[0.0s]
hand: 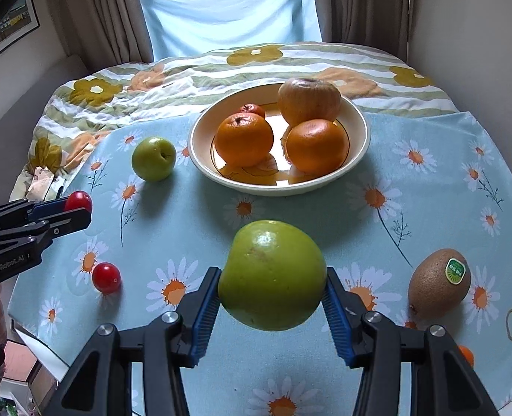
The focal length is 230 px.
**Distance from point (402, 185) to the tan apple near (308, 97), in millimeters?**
approximately 135 millimeters

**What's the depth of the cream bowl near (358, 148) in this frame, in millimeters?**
approximately 206 millimeters

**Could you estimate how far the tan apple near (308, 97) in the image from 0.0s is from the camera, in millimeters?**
approximately 209 millimeters

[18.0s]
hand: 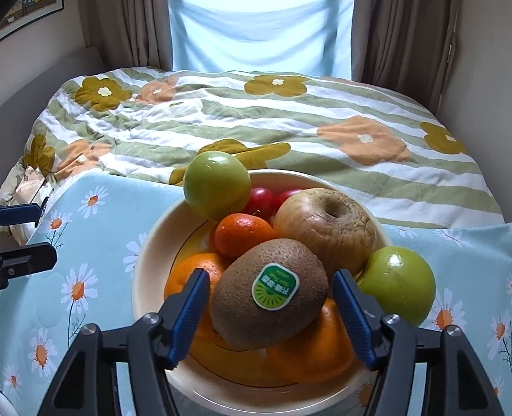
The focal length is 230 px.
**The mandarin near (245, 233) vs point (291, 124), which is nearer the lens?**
the mandarin near (245, 233)

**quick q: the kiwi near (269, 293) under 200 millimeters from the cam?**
yes

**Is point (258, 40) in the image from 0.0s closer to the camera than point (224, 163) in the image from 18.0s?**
no

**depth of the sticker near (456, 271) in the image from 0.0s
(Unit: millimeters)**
approximately 115 millimeters

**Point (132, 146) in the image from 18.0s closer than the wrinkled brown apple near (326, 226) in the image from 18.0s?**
no

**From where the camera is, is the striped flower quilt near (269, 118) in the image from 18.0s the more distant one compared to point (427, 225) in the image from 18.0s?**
yes

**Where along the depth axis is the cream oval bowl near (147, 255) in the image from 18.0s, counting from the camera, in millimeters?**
approximately 164 millimeters

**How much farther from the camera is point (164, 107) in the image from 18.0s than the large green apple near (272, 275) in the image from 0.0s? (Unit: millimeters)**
737 millimeters

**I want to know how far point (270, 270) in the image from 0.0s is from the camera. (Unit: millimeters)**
approximately 86 millimeters

